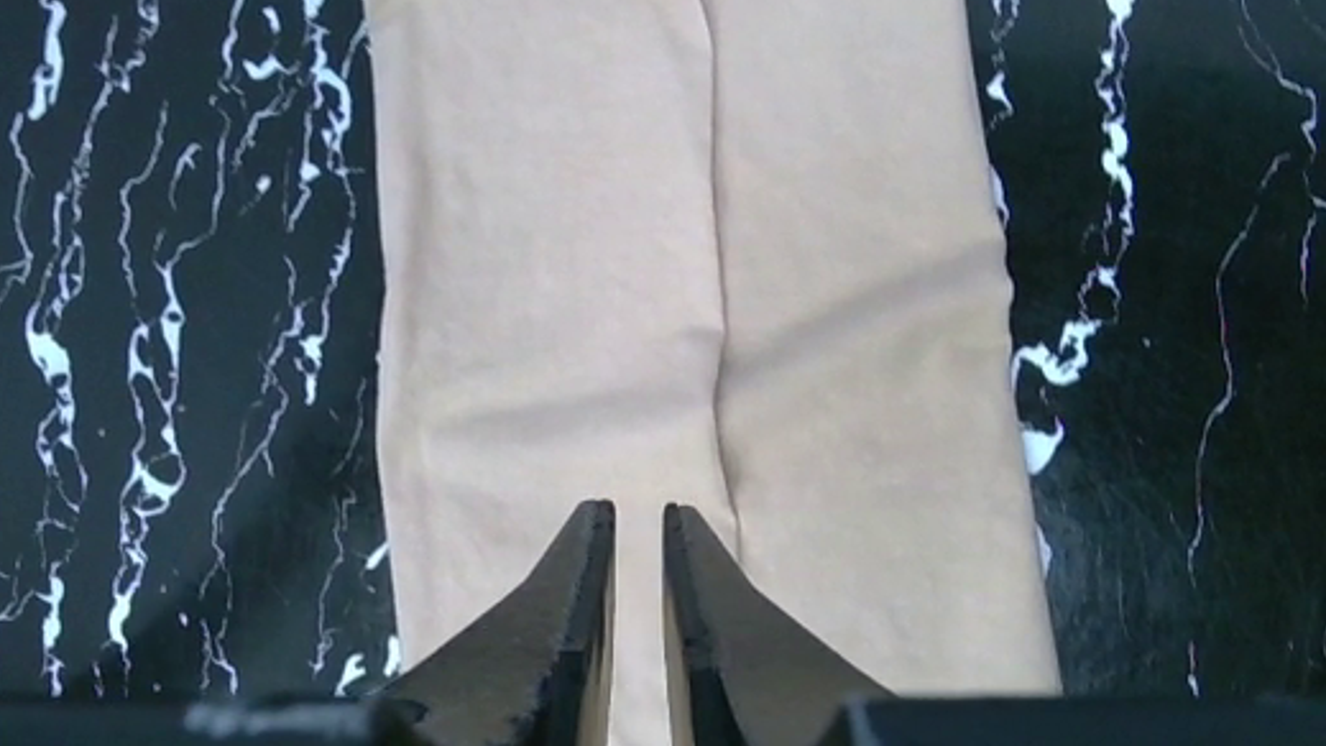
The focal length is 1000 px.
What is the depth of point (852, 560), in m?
0.328
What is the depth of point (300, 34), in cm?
39.9
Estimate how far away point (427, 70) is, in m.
0.378
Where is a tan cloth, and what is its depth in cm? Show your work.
Position in the image: (668, 24)
Endpoints: (383, 389), (1004, 311)
Size in the image = √((1004 − 383)² + (389 − 311)²) = 626 px
Actual size ≈ 22.2 cm
Distance from the camera = focal length × actual size ÷ size in the image = 1000 × 22.2 ÷ 626 = 35.5 cm
